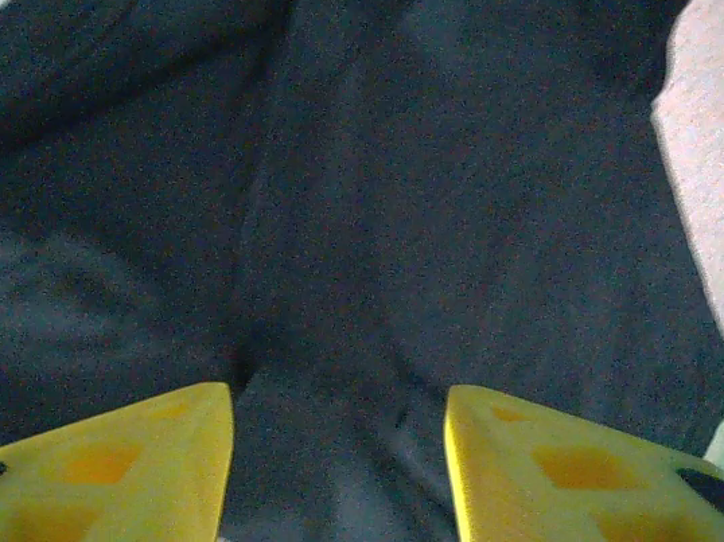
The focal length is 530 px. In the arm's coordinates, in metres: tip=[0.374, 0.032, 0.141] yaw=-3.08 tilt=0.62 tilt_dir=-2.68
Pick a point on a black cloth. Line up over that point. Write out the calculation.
Black cloth: at (355, 119)
Where the gripper would land: (156, 241)
Error right in the picture ≈ 0.090 m
Error up in the picture ≈ 0.043 m
Picture right, in the arm's axes = (cos(yaw), sin(yaw)) = (cos(-3.08), sin(-3.08)) = (-0.998, -0.062)
Picture up, in the arm's axes = (-sin(yaw), cos(yaw)) = (0.062, -0.998)
Move = error right × picture right + error up × picture up = 0.090 × (-0.998, -0.062) + 0.043 × (0.062, -0.998) = (-0.087, -0.048) m
New position = tip + move = (0.374, 0.032) + (-0.087, -0.048) = (0.287, -0.016) m
Distance to move = √((-0.087)² + (-0.048)²) = 0.099 m
Lined up already (within 0.02 m)? 0.099 ≥ 0.02, so no
